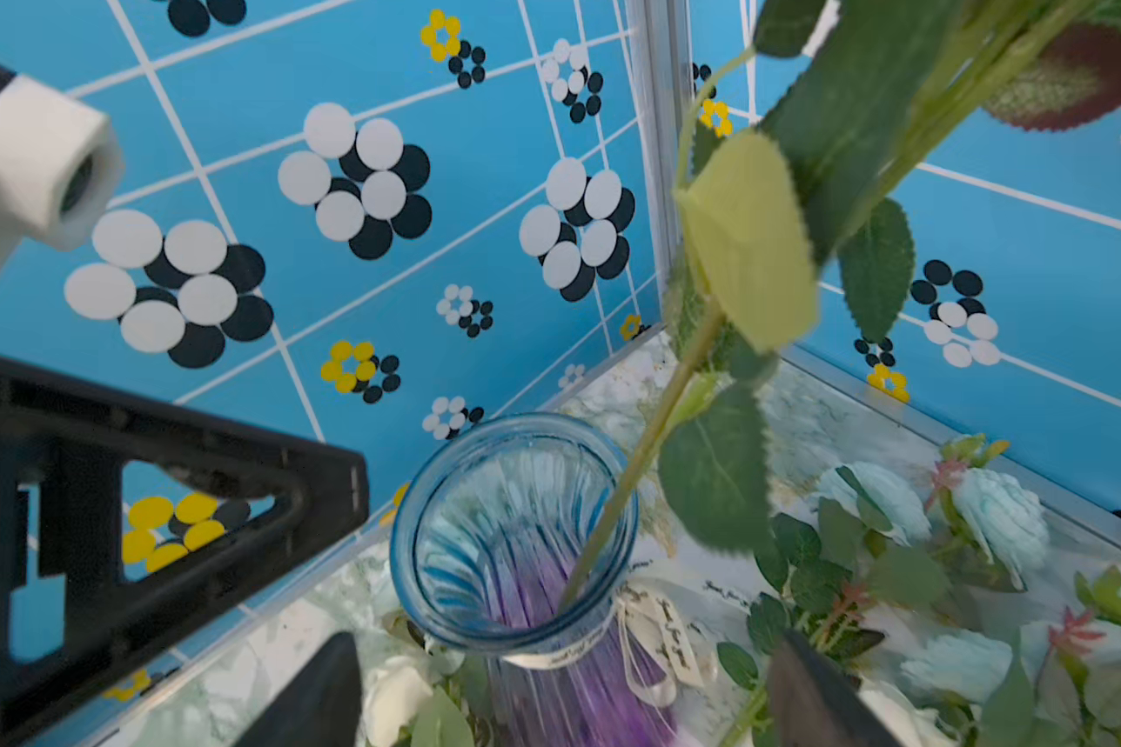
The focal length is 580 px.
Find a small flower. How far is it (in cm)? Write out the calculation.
Position in the image: (1000, 510)
Endpoints: (980, 544), (1030, 491)
Span in pixels = sqrt((1030 - 980)^2 + (544 - 491)^2) = 73 px
Physical span ≈ 4.3 cm
Distance from the camera = focal length * physical span / span in pixels = 580 * 4.3 / 73 = 34.2 cm
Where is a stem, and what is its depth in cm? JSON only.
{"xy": [612, 514], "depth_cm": 20.5}
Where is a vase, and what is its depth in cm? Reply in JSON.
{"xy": [501, 507], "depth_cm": 27.6}
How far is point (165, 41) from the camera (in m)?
0.34
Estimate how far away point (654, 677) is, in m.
0.28
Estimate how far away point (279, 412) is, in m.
0.48
